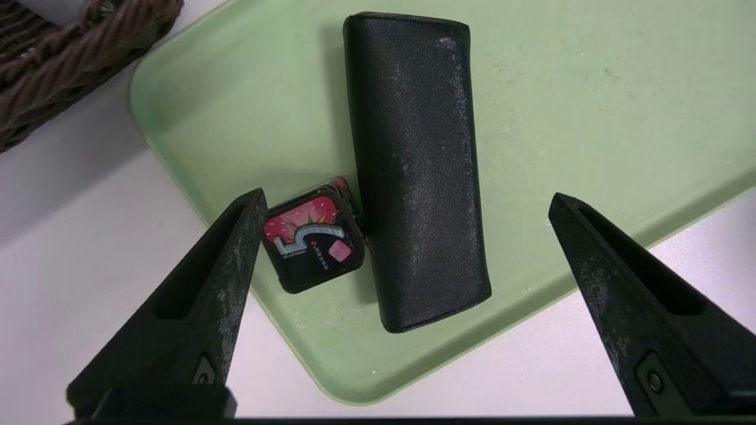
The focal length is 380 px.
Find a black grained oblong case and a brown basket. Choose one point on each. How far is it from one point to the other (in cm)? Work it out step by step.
Black grained oblong case: at (408, 51), depth ~ 20.3 cm
Brown basket: at (59, 61), depth ~ 14.4 cm
Difference across the image ~ 14.1 cm
Depth difference = 20.3 - 14.4 = 5.9 cm
Distance = sqrt(difference across the image**2 + depth difference**2) = sqrt(14.1**2 + 5.9**2) = 15.3 cm
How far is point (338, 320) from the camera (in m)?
0.266
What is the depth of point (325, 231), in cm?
17.3
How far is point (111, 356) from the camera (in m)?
0.065
